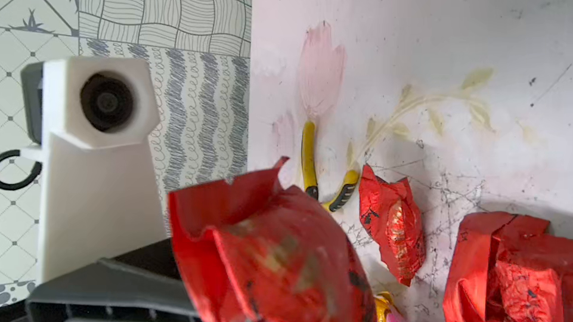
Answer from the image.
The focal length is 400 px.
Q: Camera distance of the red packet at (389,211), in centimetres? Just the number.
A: 31.4
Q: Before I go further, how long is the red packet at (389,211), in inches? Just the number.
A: 3.6
